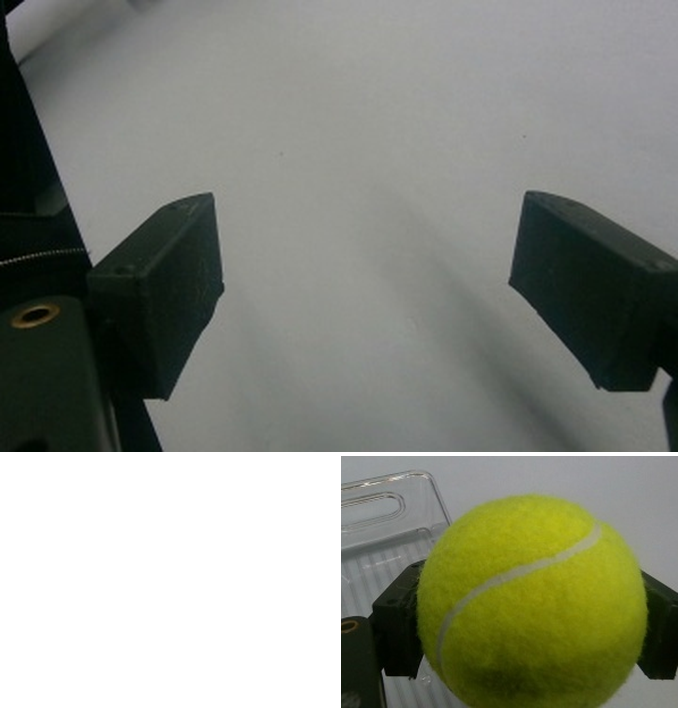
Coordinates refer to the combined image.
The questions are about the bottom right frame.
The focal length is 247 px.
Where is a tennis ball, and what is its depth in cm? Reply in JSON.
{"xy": [533, 603], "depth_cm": 5.5}
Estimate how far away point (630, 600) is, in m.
0.063
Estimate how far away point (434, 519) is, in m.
0.240
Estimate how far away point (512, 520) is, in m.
0.062
